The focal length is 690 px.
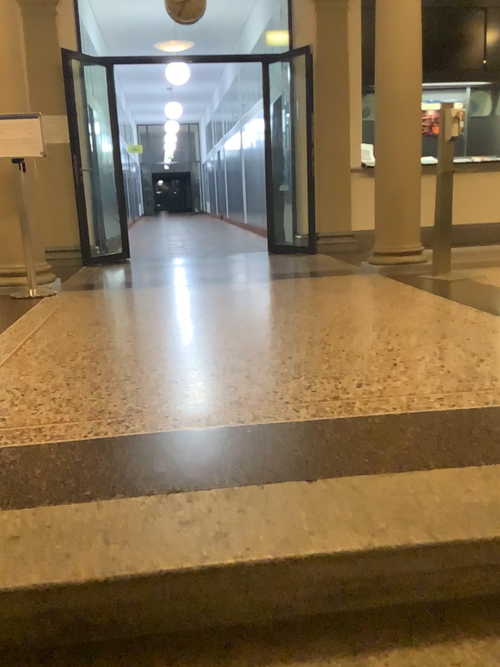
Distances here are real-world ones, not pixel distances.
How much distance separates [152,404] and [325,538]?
43.1 inches

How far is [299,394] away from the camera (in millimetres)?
2445

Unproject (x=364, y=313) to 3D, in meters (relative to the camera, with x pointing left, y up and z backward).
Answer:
(-0.65, 0.12, -3.93)

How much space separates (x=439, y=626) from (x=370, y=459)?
0.53 metres

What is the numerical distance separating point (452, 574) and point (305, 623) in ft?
1.09

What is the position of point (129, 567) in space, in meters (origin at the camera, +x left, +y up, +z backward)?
(0.24, -0.46, -1.36)

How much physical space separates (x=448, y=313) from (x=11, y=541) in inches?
114

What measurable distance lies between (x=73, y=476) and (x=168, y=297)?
3.00 m

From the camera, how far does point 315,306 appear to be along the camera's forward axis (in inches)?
165

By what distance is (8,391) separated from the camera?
266 centimetres

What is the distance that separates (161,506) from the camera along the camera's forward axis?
1623 mm

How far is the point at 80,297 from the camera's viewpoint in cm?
499

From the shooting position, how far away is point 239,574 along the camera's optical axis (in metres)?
1.39

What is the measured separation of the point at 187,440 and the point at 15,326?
236 centimetres

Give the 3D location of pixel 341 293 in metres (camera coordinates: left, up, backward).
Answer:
(-0.61, 0.27, -4.62)

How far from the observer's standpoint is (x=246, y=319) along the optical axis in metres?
3.88

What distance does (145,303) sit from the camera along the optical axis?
4557 mm

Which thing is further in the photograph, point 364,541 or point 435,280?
point 435,280

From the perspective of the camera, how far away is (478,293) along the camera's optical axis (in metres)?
4.36
